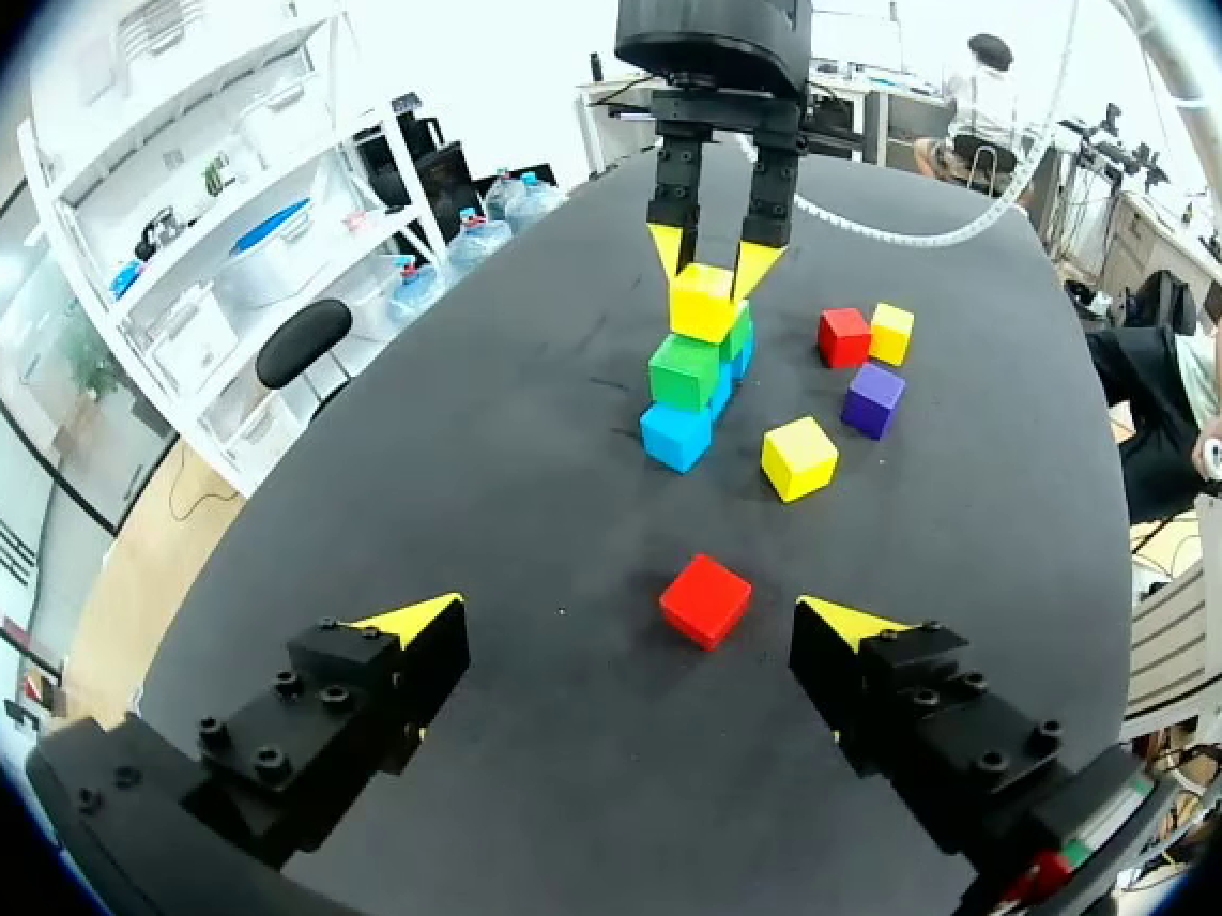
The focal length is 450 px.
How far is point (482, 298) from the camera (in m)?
0.44
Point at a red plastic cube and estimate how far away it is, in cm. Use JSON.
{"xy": [707, 598], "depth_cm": 18.7}
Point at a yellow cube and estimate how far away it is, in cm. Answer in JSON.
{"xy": [799, 450], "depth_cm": 22.7}
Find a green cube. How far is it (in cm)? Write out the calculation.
Position in the image: (683, 364)
Edges: (649, 363), (715, 381)
Apparent size = √((715 - 649)² + (381 - 363)²) = 68 px
Real size ≈ 3.7 cm
Depth = focal length × real size / apparent size = 450 × 3.7 / 68 = 24.5 cm
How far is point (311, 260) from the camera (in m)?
1.09
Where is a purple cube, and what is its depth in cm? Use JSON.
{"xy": [874, 394], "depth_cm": 24.1}
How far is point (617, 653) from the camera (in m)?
0.20
